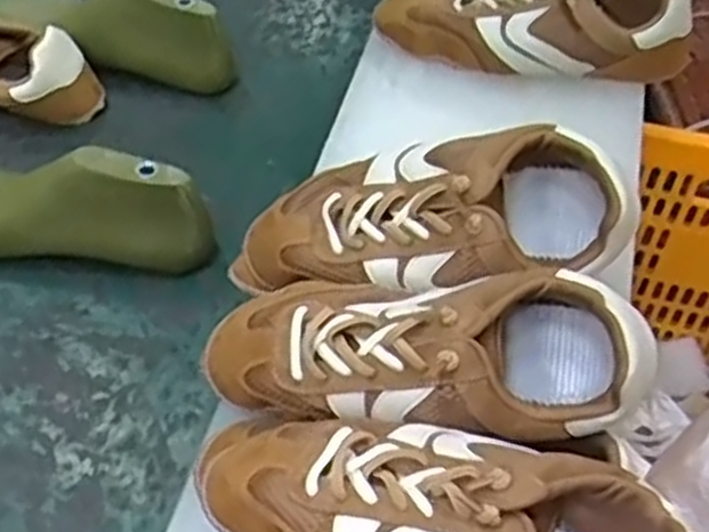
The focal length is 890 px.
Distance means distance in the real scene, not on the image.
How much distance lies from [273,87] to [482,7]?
20.2 centimetres

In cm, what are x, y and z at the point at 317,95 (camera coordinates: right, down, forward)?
(-3.2, -15.1, 78.9)

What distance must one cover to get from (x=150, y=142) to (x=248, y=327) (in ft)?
1.122

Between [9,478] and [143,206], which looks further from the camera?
[143,206]

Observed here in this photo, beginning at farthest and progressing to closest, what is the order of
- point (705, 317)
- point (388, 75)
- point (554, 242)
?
point (705, 317) > point (388, 75) > point (554, 242)

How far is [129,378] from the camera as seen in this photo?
61.3 centimetres

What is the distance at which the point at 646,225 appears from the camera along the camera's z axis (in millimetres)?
968

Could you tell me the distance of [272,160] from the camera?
755 millimetres

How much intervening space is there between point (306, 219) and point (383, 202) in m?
0.048

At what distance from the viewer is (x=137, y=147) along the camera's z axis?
2.512ft

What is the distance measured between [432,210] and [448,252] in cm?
2.6

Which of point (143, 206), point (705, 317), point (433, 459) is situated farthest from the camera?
point (705, 317)

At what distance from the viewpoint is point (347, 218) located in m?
0.527

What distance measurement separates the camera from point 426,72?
2.470 feet

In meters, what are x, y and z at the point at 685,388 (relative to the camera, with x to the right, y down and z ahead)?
(0.399, 0.148, 1.074)

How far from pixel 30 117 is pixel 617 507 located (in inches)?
23.61

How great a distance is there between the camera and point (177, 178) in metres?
0.622

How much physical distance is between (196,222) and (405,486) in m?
0.312

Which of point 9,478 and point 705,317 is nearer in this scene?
point 9,478

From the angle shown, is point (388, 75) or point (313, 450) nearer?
point (313, 450)

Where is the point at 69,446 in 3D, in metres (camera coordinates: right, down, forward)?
(-0.184, 0.116, 0.574)

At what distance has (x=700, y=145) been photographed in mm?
882

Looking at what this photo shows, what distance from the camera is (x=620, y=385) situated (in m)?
0.413
